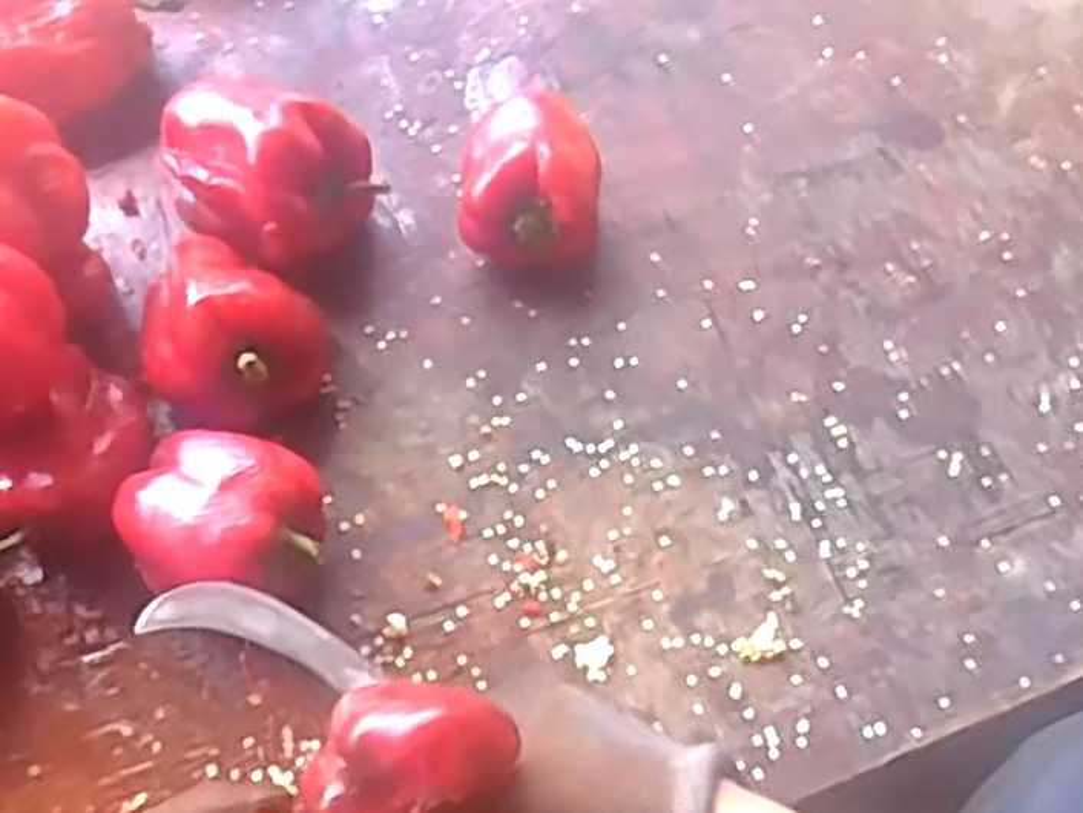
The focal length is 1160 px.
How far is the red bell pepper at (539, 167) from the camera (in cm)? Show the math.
Edge pixels: (532, 86), (532, 270)
Real size ≈ 9.2 cm
Size in pixels = 270 − 86 = 184 px
Depth = focal length × real size ÷ size in pixels = 1160 × 9.2 ÷ 184 = 58.0 cm
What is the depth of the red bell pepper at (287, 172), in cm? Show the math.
Edge pixels: (169, 186), (387, 186)
Real size ≈ 10.9 cm
Size in pixels = 387 − 169 = 218 px
Depth = focal length × real size ÷ size in pixels = 1160 × 10.9 ÷ 218 = 58.0 cm
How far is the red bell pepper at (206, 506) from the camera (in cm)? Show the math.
Edge pixels: (112, 516), (326, 517)
Real size ≈ 9.1 cm
Size in pixels = √((326 − 112)² + (517 − 516)²) = 214 px
Depth = focal length × real size ÷ size in pixels = 1160 × 9.1 ÷ 214 = 49.3 cm
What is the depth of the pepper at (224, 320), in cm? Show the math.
Edge pixels: (215, 238), (216, 428)
Real size ≈ 8.9 cm
Size in pixels = √((216 − 215)² + (428 − 238)²) = 190 px
Depth = focal length × real size ÷ size in pixels = 1160 × 8.9 ÷ 190 = 54.3 cm
